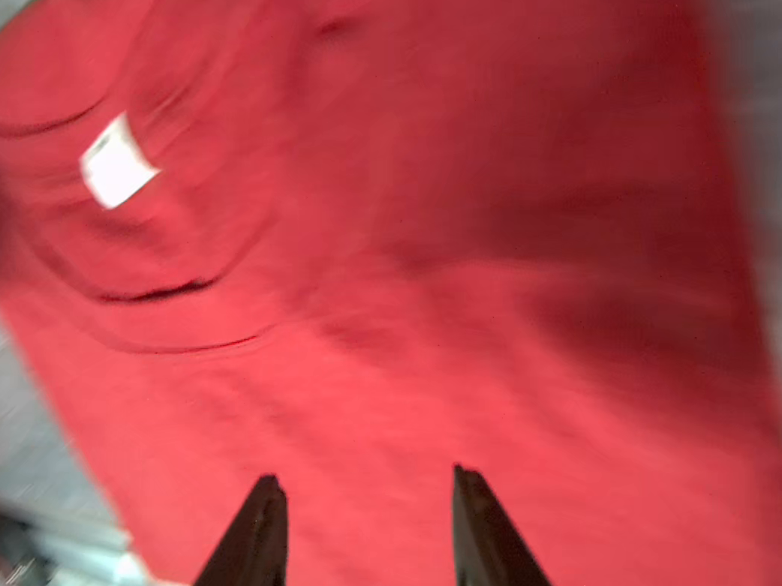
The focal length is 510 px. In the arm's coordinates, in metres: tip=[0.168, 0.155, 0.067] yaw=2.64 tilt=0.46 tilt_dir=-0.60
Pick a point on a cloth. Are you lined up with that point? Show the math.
Cloth: at (428, 165)
Going straight down, the gripper lands at: (449, 346)
Gap right in the image ≈ -0.009 m
Gap up in the image ≈ 0.046 m
Image right, in the arm's axes = (cos(yaw), sin(yaw)) = (cos(2.64), sin(2.64)) = (-0.877, 0.481)
Image up, in the arm's axes = (-sin(yaw), cos(yaw)) = (-0.481, -0.877)
Move = gap right × image right + gap up × image up = -0.009 × (-0.877, 0.481) + 0.046 × (-0.481, -0.877) = (-0.014, -0.045) m
New position = tip + move = (0.168, 0.155) + (-0.014, -0.045) = (0.154, 0.110) m
Length of the move = √((-0.014)² + (-0.045)²) = 0.047 m
Lined up (within 0.02 m)? 0.047 ≥ 0.02, so no
